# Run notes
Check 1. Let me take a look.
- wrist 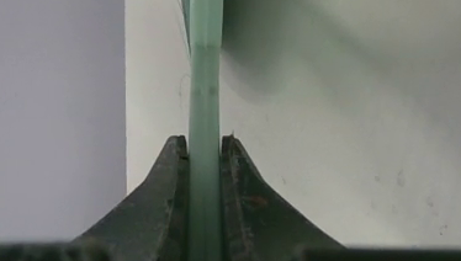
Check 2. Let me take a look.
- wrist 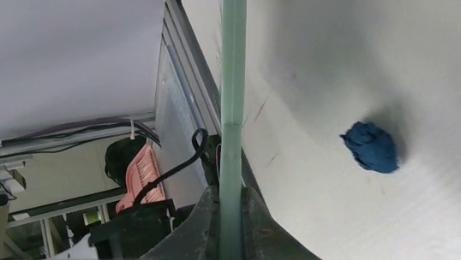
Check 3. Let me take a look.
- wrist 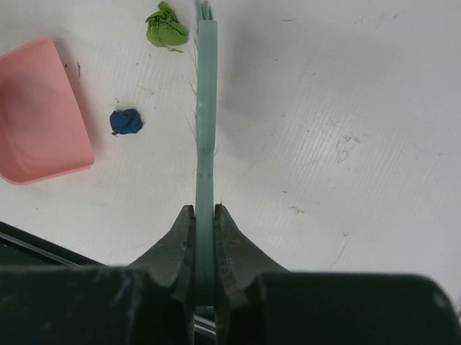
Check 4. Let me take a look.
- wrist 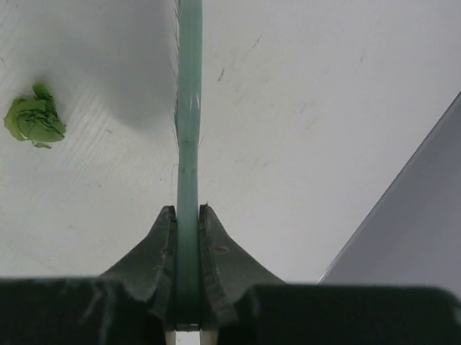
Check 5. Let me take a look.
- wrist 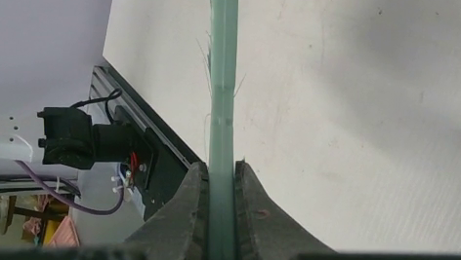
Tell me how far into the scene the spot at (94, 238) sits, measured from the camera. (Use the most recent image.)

~0.876m.

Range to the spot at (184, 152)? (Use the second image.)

~0.571m.

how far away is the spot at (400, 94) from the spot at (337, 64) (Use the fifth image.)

~0.065m.

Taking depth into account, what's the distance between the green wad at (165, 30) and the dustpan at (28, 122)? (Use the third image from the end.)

~0.209m.

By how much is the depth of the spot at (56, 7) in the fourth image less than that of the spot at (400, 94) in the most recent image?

0.060m.

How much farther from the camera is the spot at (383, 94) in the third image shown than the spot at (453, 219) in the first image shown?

0.164m.

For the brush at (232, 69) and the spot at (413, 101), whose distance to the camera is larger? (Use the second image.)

The spot at (413, 101).

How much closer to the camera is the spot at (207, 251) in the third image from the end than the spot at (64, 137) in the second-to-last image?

0.151m.

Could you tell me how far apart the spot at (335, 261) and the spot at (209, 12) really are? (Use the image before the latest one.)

~0.366m.

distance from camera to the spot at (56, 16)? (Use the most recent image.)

~0.852m.

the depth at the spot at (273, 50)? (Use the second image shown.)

~0.278m.

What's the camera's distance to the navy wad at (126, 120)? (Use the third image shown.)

~0.336m.

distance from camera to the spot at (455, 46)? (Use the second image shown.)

~0.151m.

